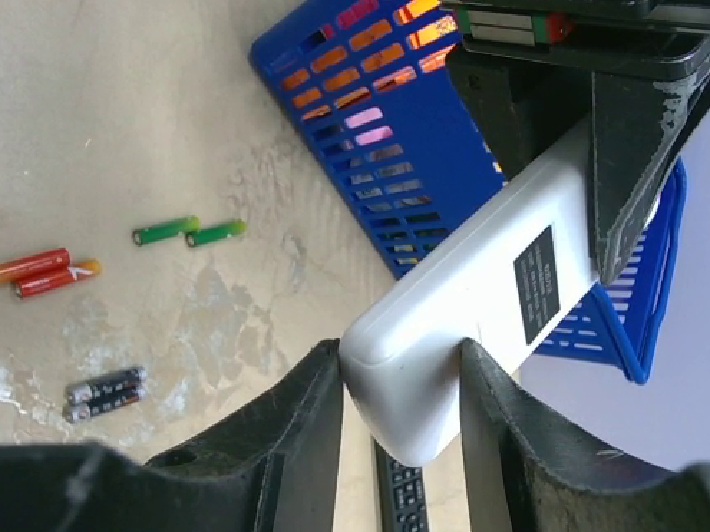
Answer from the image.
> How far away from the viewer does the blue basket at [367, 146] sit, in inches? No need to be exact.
Approximately 17in
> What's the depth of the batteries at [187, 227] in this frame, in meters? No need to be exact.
Approximately 0.38m
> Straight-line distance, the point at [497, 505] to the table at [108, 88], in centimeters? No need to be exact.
Approximately 36cm
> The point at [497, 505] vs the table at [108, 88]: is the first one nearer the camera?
Yes
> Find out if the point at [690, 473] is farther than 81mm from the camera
No
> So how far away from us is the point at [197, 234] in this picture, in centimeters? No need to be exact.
Approximately 39cm
